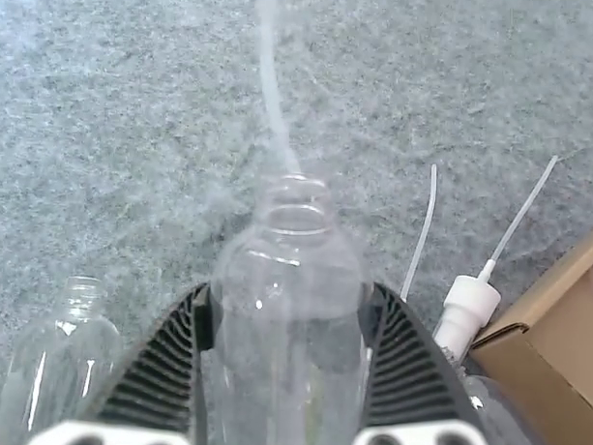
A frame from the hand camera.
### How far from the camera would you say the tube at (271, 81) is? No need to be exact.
Roughly 29 cm

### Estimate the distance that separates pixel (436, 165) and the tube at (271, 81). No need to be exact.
Roughly 12 cm

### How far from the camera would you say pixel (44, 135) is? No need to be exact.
Roughly 26 cm

